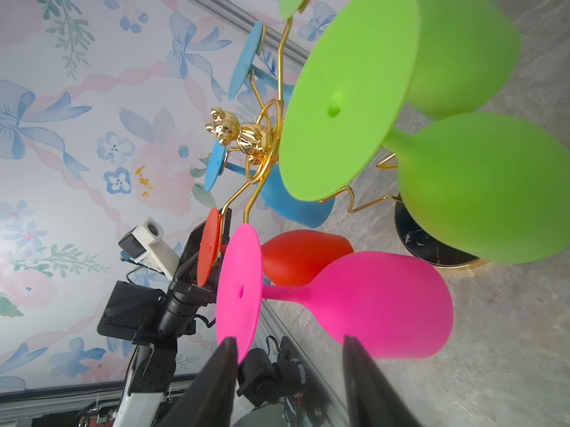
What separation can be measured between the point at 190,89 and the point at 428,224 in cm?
67.7

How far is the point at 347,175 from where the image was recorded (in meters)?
0.075

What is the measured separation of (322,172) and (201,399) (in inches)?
2.92

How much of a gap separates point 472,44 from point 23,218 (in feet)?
2.582

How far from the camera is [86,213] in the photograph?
56.9cm

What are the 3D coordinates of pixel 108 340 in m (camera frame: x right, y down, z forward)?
(-0.472, 0.318, 0.647)

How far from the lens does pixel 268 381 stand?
474 mm

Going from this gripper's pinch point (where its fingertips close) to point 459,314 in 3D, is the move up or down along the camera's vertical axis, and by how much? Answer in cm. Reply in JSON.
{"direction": "down", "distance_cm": 7.1}

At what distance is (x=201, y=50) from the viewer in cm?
63.8

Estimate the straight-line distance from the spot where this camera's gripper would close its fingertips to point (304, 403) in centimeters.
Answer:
53.9

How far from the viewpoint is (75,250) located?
572 millimetres

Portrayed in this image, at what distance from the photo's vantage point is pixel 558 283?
234 millimetres

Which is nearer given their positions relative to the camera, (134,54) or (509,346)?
(509,346)

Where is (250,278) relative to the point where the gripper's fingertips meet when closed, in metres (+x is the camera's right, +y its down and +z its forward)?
(-0.021, -0.015, 0.045)

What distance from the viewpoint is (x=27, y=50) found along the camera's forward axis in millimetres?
491

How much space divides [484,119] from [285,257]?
19.9 cm

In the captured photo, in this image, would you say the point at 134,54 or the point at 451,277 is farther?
the point at 134,54

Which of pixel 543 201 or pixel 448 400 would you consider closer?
pixel 543 201

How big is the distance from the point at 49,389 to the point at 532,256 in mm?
960

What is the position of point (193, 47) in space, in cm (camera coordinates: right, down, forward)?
(-23.8, -40.8, 63.1)

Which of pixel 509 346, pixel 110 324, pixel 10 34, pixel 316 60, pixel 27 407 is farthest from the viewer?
pixel 27 407

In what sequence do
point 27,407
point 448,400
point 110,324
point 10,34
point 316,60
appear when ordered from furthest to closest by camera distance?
1. point 27,407
2. point 10,34
3. point 110,324
4. point 448,400
5. point 316,60

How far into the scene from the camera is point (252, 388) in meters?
0.467

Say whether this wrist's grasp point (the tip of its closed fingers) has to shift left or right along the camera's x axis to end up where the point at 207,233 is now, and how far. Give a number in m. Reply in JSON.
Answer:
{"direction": "left", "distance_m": 0.085}

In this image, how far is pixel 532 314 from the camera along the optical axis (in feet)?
0.806

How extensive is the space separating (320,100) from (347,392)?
0.107 metres

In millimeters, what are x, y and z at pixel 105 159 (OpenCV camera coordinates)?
(-421, -119, 571)
